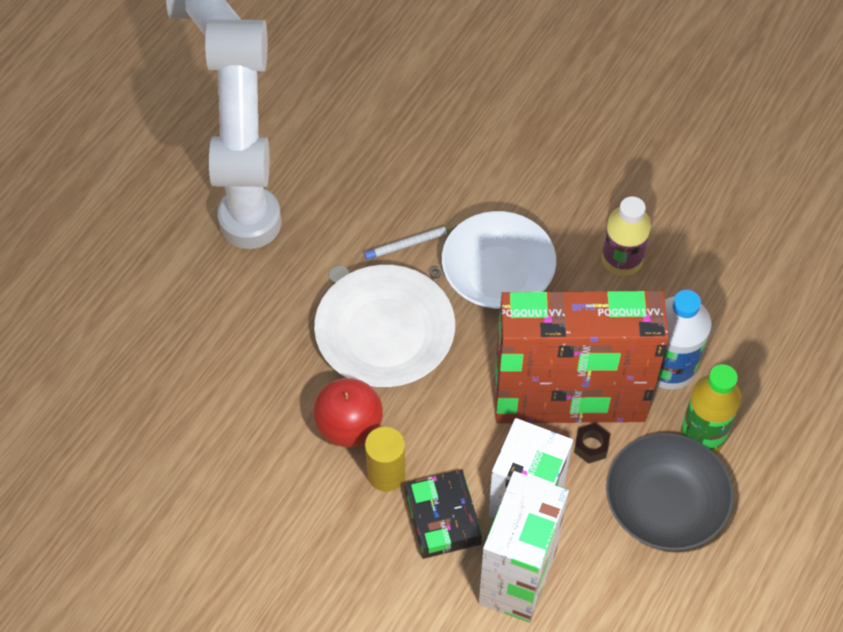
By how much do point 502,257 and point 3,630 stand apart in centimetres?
74.6

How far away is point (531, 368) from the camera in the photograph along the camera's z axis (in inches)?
68.10

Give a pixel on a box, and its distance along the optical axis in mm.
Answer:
(522, 546), 1592 mm

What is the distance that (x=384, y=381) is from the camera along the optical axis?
1.859 m

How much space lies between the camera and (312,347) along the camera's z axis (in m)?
1.904

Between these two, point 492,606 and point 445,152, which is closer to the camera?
point 492,606

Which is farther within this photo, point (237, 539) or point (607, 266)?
point (607, 266)

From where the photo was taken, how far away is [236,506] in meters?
1.800

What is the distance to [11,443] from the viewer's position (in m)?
1.841

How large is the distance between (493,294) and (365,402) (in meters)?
0.249

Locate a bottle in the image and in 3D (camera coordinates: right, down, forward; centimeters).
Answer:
(683, 340), at (30.0, 2.8, 177.9)

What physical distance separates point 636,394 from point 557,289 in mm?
214

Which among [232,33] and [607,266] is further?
[607,266]

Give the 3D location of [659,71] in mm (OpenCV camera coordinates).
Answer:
(325, -334, 2116)

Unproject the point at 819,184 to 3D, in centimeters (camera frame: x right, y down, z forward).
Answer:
(51.8, -17.1, 202.2)

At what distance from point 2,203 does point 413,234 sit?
535 millimetres

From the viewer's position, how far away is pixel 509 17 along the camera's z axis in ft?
7.101

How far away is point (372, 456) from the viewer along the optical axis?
1741 mm

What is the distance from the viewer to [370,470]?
177.8 cm
